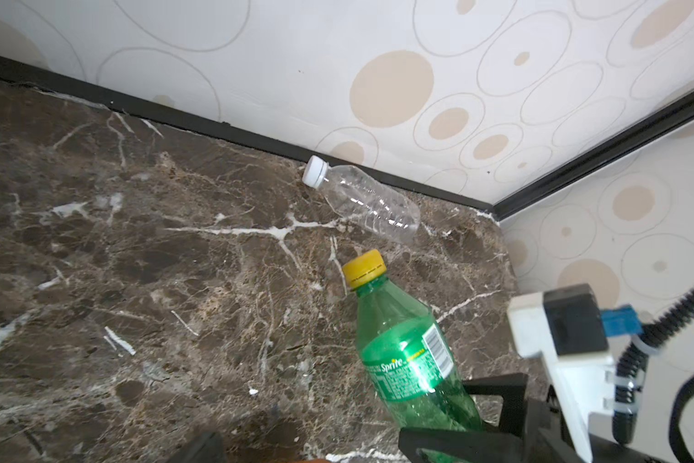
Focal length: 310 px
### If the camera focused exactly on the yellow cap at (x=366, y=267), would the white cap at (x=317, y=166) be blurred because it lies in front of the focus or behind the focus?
Behind the focus.

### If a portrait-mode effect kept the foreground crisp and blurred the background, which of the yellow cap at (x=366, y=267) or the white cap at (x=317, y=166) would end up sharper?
The yellow cap.

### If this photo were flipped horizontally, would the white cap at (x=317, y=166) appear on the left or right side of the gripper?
Right.

